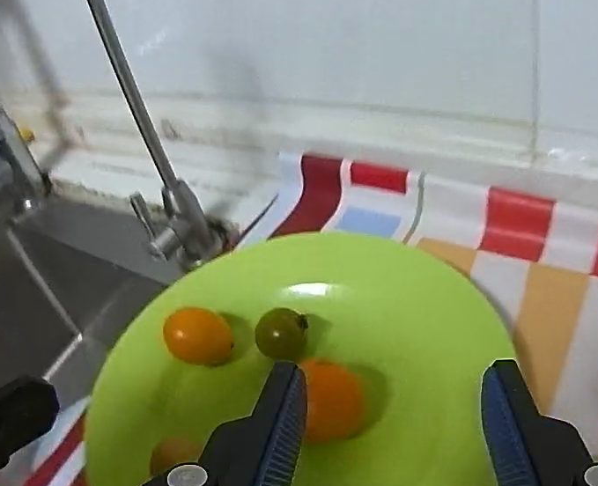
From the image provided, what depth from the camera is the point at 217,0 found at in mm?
354

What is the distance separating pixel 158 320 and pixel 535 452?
0.866 ft

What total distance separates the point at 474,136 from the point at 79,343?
1.792ft

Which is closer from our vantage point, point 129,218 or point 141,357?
point 141,357

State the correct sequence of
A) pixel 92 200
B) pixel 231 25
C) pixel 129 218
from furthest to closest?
pixel 92 200, pixel 129 218, pixel 231 25

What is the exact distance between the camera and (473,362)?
240 mm

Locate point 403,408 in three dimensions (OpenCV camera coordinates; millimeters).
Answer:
(47, 78, 243)

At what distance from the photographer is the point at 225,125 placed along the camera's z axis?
1.389 ft

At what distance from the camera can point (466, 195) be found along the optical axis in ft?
1.058

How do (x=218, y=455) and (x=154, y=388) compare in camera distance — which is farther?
(x=154, y=388)

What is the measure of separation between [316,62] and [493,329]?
0.208 meters

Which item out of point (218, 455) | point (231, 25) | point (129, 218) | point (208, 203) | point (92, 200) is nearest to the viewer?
point (218, 455)

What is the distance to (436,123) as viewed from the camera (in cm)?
32.7

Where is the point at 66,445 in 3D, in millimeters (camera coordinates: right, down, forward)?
(-140, 117, 283)

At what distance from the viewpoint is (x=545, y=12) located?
9.45 inches

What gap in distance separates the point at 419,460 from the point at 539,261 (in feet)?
0.475

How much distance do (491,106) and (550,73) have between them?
44 mm

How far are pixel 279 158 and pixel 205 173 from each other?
8.7 cm

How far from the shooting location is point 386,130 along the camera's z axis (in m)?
0.349

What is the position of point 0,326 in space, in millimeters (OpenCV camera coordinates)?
(-352, 96, 560)

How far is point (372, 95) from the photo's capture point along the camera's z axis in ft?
1.120

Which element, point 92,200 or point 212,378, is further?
point 92,200

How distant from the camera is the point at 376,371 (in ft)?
0.864
